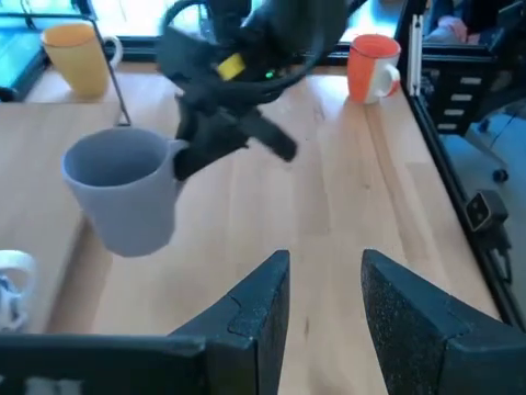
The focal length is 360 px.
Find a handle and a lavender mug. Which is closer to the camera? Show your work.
Handle: at (391, 71), depth ≈ 60.2 cm
Lavender mug: at (126, 187), depth ≈ 27.7 cm
Depths: 27.7 < 60.2
Answer: lavender mug
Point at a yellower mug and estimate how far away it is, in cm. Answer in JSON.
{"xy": [70, 40], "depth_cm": 58.7}
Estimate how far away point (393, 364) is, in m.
0.08
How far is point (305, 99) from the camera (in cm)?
68.2
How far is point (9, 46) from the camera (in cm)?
233.8
